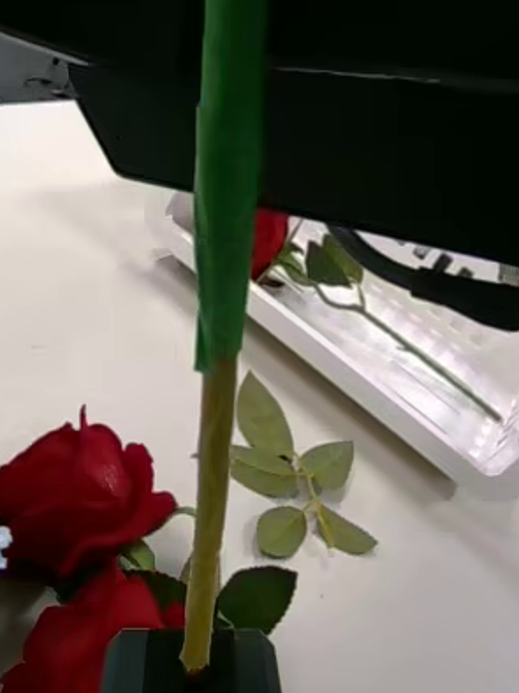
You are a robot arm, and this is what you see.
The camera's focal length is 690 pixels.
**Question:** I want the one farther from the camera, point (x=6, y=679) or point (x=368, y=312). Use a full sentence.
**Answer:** From the camera's viewpoint, the farther of point (x=6, y=679) and point (x=368, y=312) is point (x=368, y=312).

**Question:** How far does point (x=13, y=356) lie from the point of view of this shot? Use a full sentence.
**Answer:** In this image, the depth of point (x=13, y=356) is roughly 0.411 meters.

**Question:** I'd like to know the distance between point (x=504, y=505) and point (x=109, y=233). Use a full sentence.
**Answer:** The actual distance between point (x=504, y=505) and point (x=109, y=233) is close to 0.389 meters.

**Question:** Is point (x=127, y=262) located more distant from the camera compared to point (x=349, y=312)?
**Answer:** No

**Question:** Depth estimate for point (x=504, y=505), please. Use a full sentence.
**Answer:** Point (x=504, y=505) is at a depth of 0.563 meters.

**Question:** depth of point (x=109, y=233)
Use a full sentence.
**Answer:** Point (x=109, y=233) has a depth from the camera of 0.587 meters.

